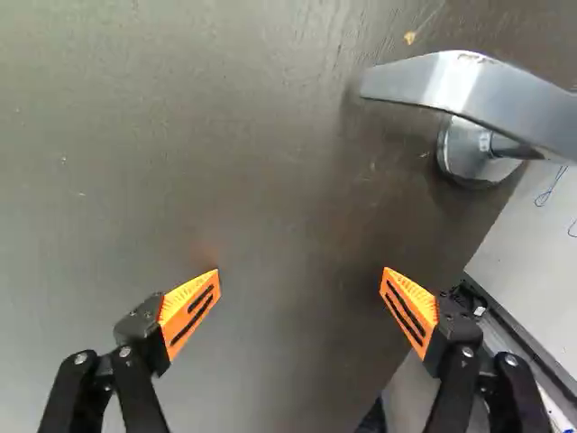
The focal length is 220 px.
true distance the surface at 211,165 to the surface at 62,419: 0.136 m.
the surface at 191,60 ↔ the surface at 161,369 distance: 0.176 m.
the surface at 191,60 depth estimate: 0.125 m.
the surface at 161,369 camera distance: 0.115 m.
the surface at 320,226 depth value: 0.168 m.
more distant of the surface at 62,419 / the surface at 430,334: The surface at 430,334.
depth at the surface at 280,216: 0.163 m.
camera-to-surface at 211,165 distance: 0.146 m.
